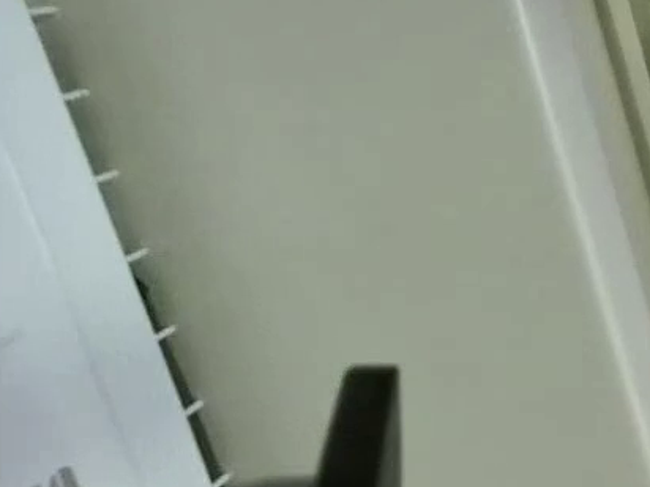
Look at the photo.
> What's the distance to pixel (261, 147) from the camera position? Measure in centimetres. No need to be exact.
48 cm.
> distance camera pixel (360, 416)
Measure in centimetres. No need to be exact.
14 cm.
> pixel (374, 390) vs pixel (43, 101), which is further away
Pixel (43, 101).
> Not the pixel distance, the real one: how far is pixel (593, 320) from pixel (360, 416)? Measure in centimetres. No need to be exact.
29 cm.
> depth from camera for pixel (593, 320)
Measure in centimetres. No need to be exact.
42 cm.
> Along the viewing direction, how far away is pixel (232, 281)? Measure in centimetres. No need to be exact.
51 cm.
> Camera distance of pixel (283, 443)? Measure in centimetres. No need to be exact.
52 cm.
